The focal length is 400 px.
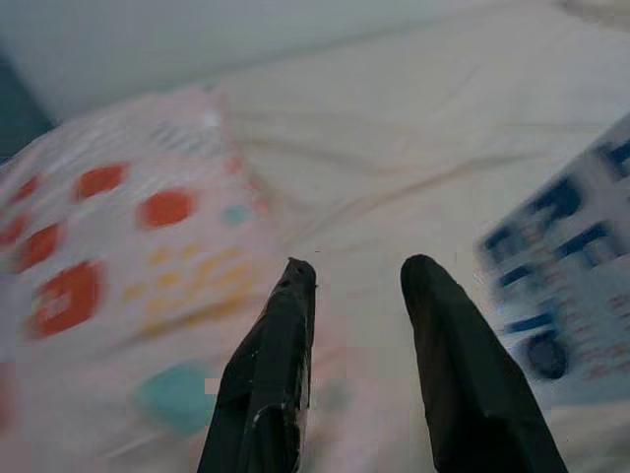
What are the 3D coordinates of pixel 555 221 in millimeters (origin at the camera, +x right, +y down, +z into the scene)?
(175, -13, 290)

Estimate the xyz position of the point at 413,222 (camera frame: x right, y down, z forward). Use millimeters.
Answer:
(126, -22, 516)

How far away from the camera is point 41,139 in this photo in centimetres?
53.9

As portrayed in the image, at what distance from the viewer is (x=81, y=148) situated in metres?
0.487

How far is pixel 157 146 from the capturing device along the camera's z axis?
469 mm

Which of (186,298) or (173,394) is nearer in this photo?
(173,394)

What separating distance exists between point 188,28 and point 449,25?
1.892ft

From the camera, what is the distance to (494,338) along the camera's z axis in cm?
7.3

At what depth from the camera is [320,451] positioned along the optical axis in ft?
0.898

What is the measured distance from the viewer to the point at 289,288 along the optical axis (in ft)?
0.294

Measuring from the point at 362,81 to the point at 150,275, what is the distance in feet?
2.046

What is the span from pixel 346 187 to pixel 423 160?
0.124 meters

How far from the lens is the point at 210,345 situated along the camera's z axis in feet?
0.923

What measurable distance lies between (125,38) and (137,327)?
0.754 meters

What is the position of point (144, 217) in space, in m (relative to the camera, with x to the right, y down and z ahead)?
(-0.159, -0.020, 0.372)

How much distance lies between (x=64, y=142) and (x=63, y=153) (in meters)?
0.030

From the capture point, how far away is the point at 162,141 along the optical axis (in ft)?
1.564

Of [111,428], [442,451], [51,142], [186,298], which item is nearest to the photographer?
[442,451]

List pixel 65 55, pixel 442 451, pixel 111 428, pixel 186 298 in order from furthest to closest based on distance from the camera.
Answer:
1. pixel 65 55
2. pixel 186 298
3. pixel 111 428
4. pixel 442 451

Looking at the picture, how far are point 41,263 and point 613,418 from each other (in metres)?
0.529

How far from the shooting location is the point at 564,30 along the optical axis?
831mm

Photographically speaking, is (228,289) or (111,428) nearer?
(111,428)

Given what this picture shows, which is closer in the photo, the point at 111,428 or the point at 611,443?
the point at 111,428
